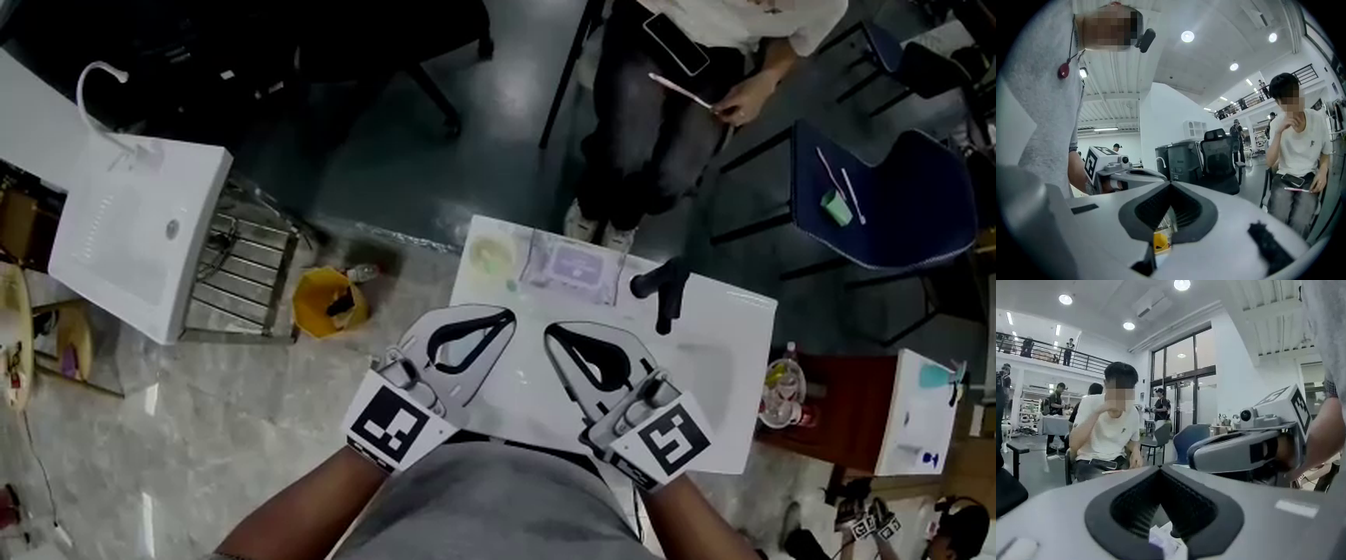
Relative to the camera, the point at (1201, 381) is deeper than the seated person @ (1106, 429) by 3.9 m.
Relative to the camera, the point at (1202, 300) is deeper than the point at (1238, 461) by 3.6 m.
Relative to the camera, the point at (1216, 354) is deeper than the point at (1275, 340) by 1.7 m.
